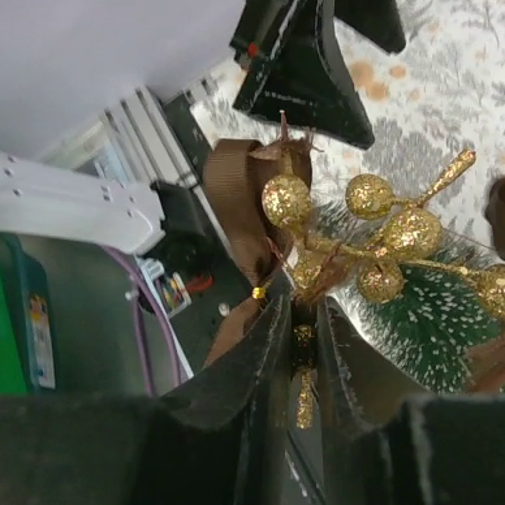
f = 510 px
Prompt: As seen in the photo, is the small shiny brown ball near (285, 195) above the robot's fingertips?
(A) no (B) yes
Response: B

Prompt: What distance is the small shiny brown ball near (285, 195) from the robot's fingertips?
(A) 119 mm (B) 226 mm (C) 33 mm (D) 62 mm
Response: C

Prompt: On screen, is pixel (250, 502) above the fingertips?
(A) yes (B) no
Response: B

